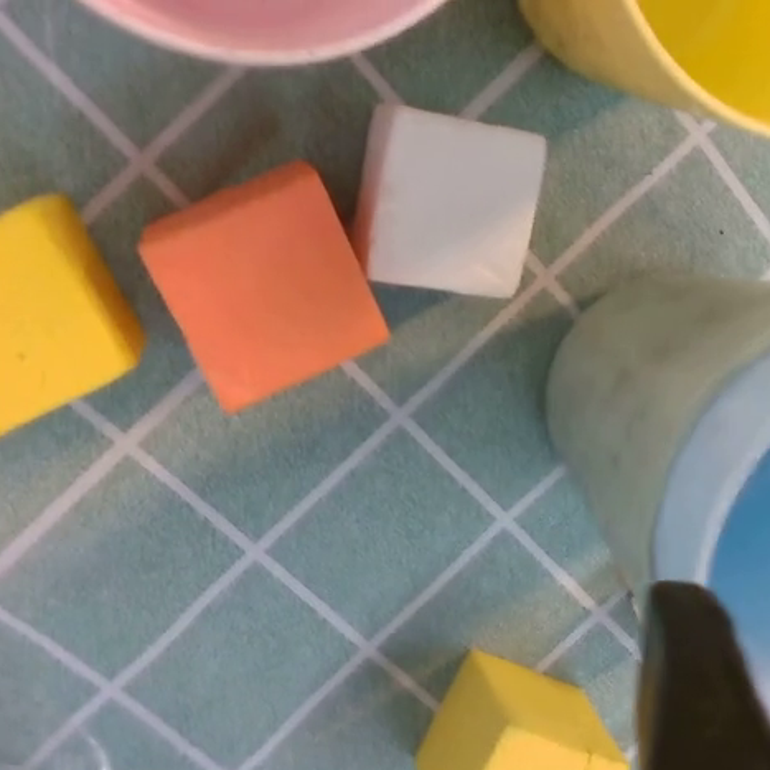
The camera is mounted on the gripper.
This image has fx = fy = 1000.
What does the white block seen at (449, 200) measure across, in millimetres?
The white block seen at (449, 200) is approximately 35 millimeters in width.
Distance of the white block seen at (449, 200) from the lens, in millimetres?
The camera is separated from the white block seen at (449, 200) by 200 millimeters.
